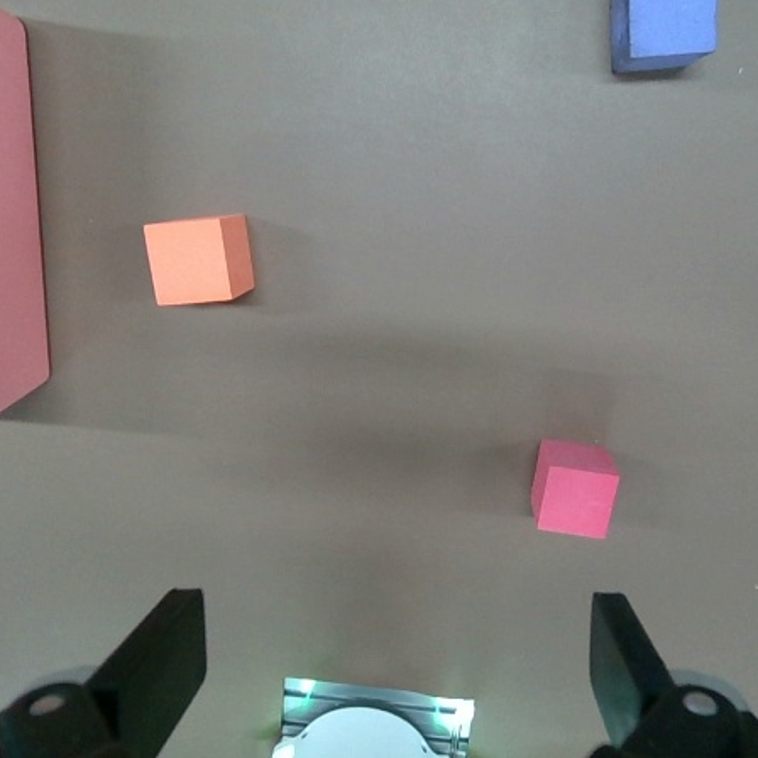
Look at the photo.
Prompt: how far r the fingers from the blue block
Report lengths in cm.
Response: 43.8 centimeters

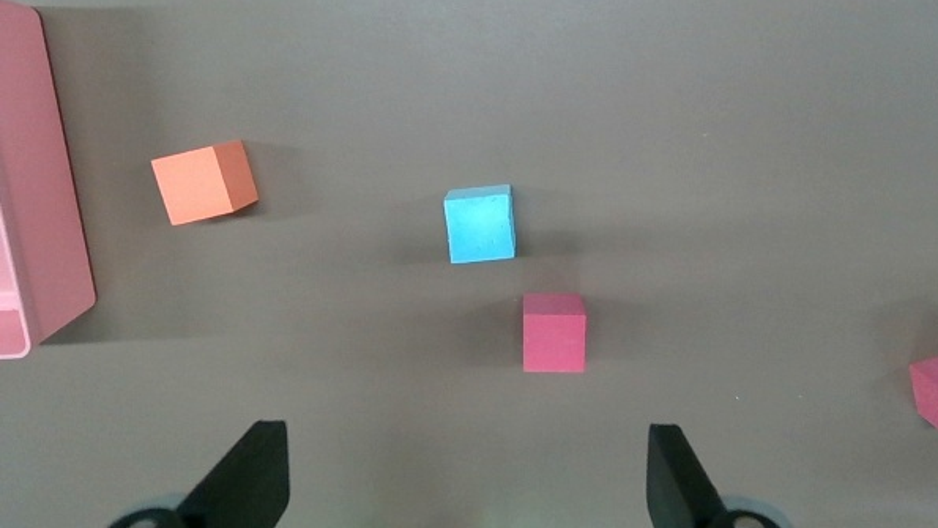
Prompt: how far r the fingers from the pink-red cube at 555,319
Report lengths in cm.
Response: 41.0 centimeters

